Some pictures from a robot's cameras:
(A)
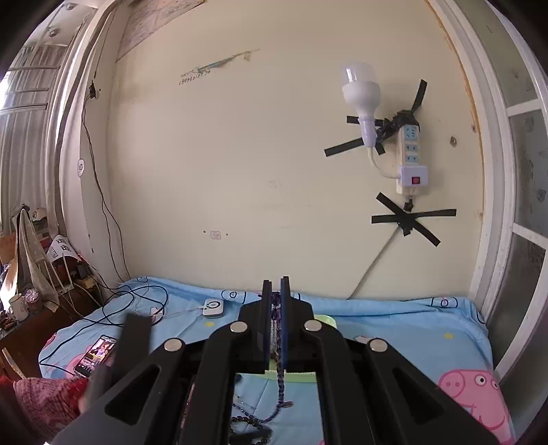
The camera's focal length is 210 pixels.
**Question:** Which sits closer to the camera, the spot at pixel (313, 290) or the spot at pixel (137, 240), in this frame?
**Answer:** The spot at pixel (313, 290)

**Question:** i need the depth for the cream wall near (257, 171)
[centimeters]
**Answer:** 50.6 centimeters

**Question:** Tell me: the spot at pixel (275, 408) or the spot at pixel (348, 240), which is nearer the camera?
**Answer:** The spot at pixel (275, 408)

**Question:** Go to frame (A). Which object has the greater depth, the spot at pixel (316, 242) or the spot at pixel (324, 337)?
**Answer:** The spot at pixel (316, 242)

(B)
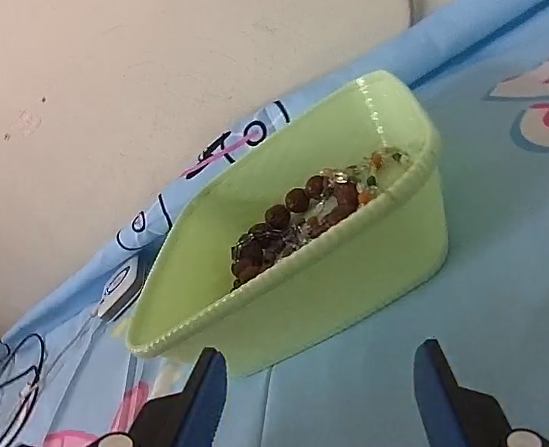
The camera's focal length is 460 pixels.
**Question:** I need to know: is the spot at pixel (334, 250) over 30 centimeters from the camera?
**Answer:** No

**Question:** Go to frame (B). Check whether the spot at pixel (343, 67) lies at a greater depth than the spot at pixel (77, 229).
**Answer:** No

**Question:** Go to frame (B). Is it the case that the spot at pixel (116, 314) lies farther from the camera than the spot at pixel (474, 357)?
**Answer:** Yes

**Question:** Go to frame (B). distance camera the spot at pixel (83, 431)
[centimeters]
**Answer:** 30.7 centimeters

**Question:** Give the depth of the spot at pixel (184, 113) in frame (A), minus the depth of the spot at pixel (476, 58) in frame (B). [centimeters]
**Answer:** 20.5 centimeters

